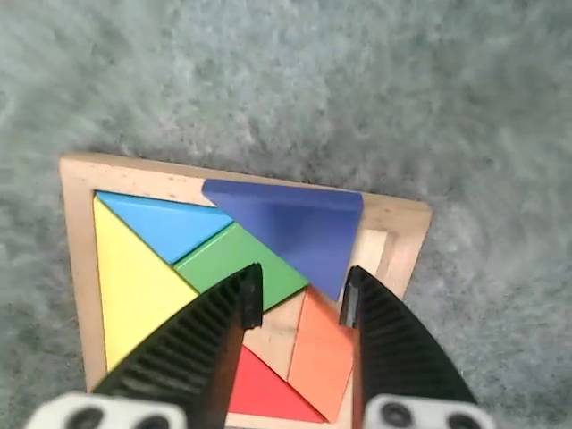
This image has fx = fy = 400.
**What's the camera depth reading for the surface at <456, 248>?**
15.0 centimetres

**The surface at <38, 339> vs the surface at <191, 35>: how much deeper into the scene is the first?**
5.9 centimetres

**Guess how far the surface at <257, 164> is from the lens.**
13.8 centimetres

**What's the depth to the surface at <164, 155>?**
13.7 centimetres

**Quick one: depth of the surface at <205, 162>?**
13.8 centimetres

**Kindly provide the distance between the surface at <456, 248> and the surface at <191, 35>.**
11.6 centimetres

